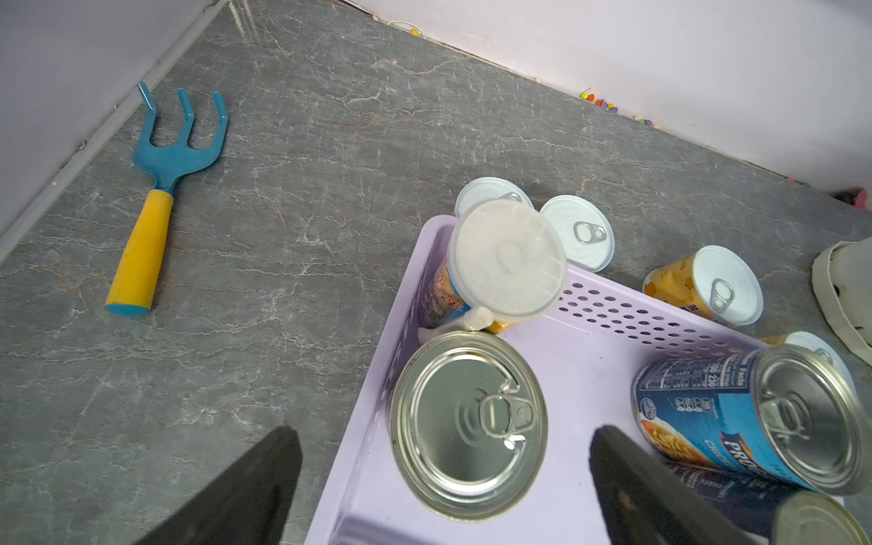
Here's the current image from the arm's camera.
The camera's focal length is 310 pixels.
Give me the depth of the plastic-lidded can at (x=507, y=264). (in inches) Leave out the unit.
6.3
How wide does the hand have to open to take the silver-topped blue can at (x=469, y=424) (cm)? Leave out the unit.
7.9
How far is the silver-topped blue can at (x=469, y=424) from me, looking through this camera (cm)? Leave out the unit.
14.9
